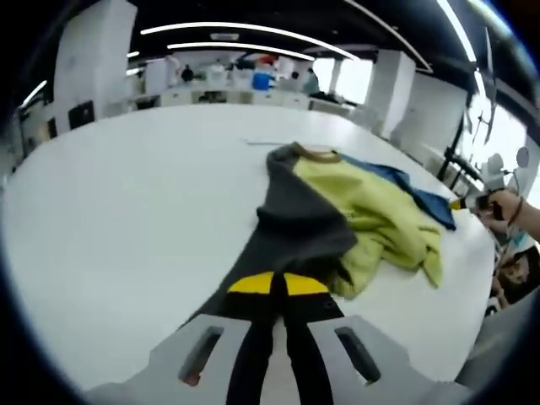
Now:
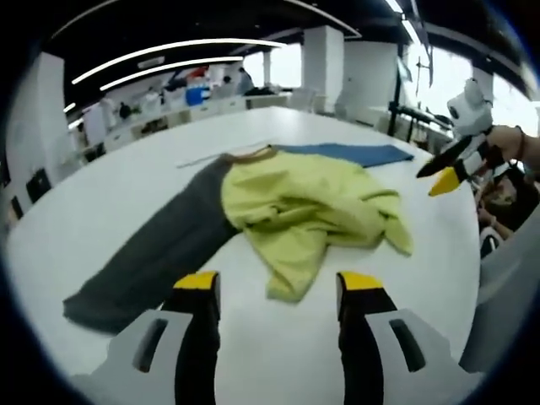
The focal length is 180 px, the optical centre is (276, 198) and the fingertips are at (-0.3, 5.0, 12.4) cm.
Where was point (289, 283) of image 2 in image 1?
[351, 282]
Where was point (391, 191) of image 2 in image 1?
[436, 230]
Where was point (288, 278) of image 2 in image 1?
[352, 277]
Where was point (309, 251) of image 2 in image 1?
[370, 259]
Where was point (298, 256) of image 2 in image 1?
[361, 260]
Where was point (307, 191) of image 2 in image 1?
[380, 206]
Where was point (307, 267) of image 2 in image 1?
[366, 272]
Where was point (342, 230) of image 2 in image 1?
[395, 249]
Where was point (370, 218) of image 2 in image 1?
[420, 246]
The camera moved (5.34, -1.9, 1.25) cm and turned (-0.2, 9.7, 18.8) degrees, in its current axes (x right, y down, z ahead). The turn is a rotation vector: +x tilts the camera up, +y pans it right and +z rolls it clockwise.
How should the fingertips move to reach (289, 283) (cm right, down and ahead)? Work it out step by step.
Match in image 1: (351, 282)
Lens distortion: too large to triangulate
Depth ≈ 14.5 cm
Right of the camera ≈ 1.1 cm
Down from the camera ≈ 7.4 cm
Offset = (right, down, depth) - fingertips = (1.1, 7.4, 14.5) - (-0.3, 5.0, 12.4) = (1.4, 2.4, 2.1) cm
Between the fingers? no
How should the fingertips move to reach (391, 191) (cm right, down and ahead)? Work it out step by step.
Match in image 1: (436, 230)
Lens distortion: too large to triangulate
Depth ≈ 23.9 cm
Right of the camera ≈ 17.9 cm
Down from the camera ≈ -1.0 cm
Offset = (right, down, depth) - fingertips = (17.9, -1.0, 23.9) - (-0.3, 5.0, 12.4) = (18.2, -6.0, 11.5) cm
Between the fingers? no
